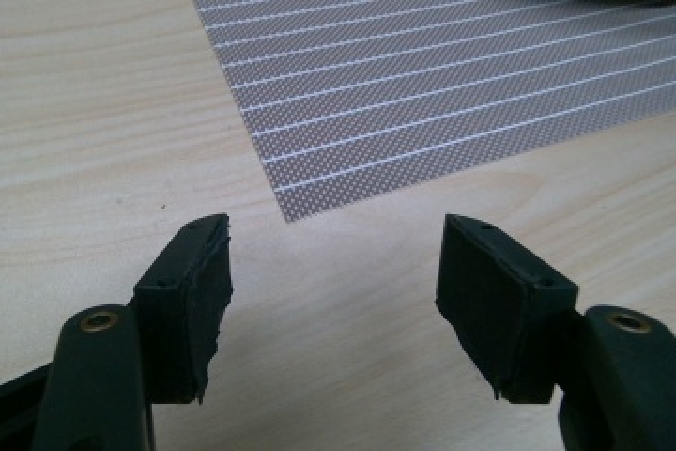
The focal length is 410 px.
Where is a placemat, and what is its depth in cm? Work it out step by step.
Pixel: (395, 91)
Edges: (241, 110), (669, 110)
Size in pixels = 669 - 241 = 428 px
Physical size ≈ 17.7 cm
Depth = focal length × physical size / size in pixels = 410 × 17.7 / 428 = 17.0 cm
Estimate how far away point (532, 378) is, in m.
0.07
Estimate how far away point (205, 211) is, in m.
0.13
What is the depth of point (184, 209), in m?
0.13
